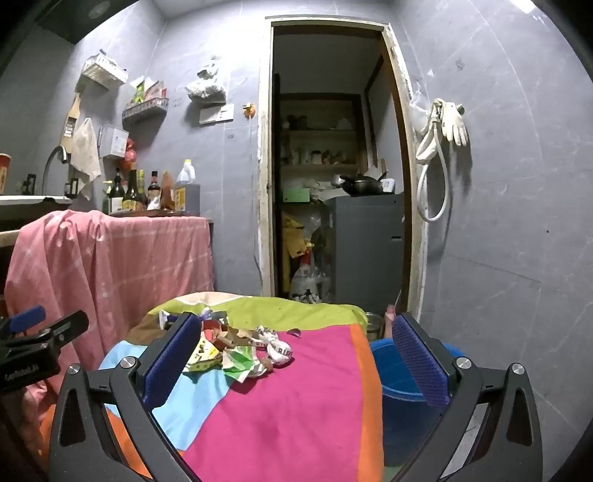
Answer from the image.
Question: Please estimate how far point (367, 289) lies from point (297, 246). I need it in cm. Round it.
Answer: 76

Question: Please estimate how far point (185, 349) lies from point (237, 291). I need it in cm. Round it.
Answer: 93

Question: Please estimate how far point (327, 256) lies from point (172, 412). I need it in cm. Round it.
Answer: 145

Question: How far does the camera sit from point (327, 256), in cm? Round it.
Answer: 158

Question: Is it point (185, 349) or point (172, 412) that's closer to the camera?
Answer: point (185, 349)

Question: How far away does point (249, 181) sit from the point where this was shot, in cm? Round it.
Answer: 94

